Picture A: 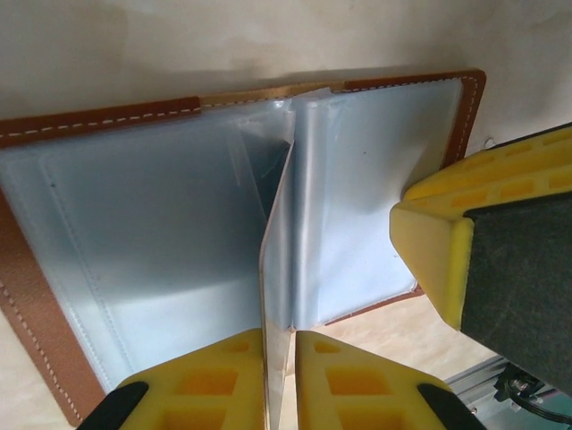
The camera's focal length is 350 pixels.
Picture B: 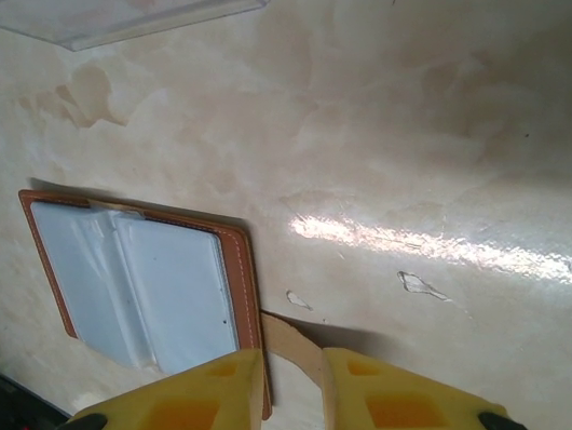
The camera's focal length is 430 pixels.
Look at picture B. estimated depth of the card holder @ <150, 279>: 203 millimetres
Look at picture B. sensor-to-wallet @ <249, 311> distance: 185 millimetres
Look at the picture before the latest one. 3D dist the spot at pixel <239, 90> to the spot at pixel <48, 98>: 45 millimetres
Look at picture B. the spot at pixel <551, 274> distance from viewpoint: 118 millimetres
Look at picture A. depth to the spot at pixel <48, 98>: 78 millimetres
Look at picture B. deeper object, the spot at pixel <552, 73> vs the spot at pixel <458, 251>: the spot at pixel <458, 251>
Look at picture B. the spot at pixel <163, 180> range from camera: 186 millimetres
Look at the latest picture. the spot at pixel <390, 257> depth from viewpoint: 143 millimetres
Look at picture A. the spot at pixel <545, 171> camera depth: 93 millimetres
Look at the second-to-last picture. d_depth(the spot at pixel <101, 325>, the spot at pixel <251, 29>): 27 millimetres
